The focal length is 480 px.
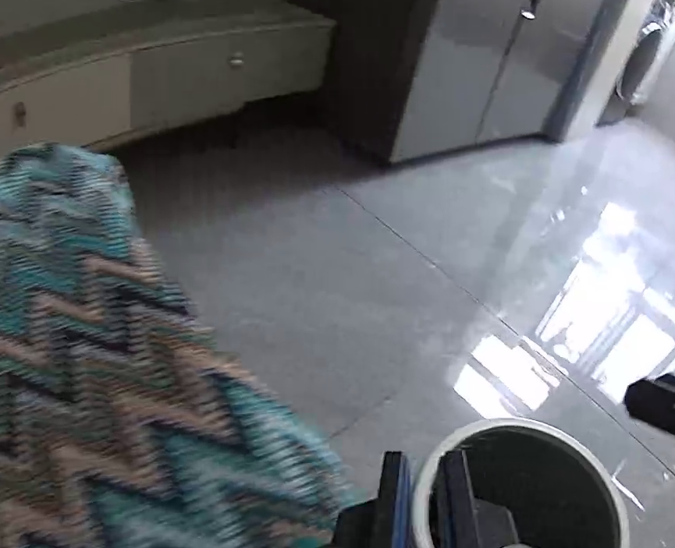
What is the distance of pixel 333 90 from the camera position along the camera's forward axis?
138.5 cm

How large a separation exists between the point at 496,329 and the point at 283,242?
50.2 centimetres

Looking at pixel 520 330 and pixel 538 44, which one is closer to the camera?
pixel 520 330

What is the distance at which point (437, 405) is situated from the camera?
0.807m

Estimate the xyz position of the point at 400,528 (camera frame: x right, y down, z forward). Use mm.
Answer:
(11, 51, 85)

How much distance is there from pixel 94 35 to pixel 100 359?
3.247ft

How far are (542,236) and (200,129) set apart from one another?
1.050m

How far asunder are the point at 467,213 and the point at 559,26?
0.791 metres

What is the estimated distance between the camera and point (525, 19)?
1.237 metres

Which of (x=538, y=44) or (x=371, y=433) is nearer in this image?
(x=371, y=433)

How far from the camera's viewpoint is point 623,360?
96.3 cm

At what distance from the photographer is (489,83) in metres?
1.353

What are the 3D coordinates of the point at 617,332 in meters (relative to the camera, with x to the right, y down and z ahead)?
(0.686, 0.131, 1.030)

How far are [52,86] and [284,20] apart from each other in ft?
2.048

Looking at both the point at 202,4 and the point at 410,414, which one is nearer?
the point at 410,414

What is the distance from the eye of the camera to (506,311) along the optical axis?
1.013m

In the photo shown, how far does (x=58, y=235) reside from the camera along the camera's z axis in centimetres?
30.8

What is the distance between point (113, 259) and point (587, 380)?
932 millimetres

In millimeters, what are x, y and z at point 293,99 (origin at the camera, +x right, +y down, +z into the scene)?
(-159, -578, 1514)

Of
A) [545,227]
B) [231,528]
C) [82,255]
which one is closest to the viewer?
[231,528]

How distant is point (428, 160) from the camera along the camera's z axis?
1.472m

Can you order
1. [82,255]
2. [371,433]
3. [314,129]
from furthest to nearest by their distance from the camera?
[314,129]
[371,433]
[82,255]

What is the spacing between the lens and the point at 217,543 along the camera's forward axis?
0.180 metres
